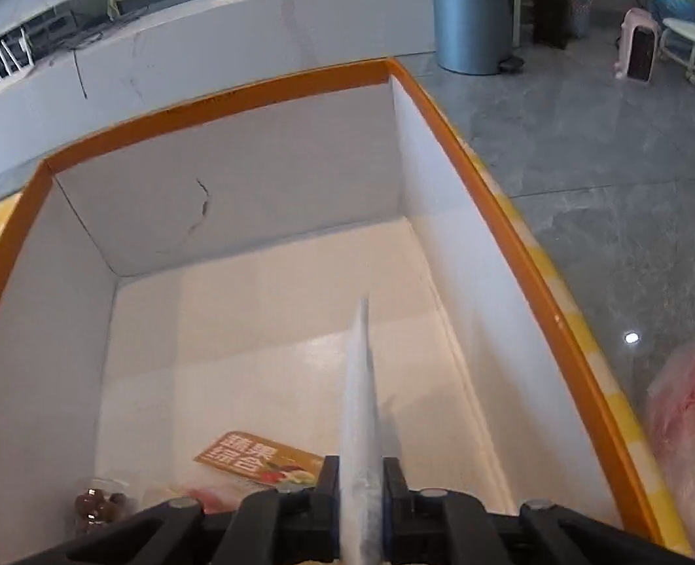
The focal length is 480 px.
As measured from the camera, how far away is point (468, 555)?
0.211 feet

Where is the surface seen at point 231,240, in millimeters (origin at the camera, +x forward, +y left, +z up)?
(309, 74, 28)

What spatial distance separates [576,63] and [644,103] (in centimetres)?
29.9

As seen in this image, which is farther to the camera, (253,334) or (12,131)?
(12,131)

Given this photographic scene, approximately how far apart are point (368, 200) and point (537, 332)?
18.9 centimetres

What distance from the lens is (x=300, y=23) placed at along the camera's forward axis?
137.9 cm

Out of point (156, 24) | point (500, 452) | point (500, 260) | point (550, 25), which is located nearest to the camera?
point (500, 260)

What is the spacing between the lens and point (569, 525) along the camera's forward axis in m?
0.07

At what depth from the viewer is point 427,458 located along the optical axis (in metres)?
0.21

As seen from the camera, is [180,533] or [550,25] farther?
[550,25]

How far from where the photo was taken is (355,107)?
0.26 m

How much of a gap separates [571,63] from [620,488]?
165.0cm

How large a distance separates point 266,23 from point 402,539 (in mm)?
1566

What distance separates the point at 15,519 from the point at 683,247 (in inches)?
40.89

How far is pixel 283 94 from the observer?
9.81 inches

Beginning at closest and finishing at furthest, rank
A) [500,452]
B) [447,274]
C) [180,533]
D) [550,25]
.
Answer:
[180,533] → [500,452] → [447,274] → [550,25]

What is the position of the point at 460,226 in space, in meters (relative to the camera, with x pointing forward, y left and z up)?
(0.200, -0.046, 0.024)

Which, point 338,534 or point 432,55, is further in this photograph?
point 432,55

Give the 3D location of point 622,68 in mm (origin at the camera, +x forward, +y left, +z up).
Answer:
(1286, -855, 716)

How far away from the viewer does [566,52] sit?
4.765 feet

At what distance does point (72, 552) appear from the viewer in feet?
0.20

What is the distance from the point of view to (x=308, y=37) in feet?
4.65

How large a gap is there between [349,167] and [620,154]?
1002 millimetres
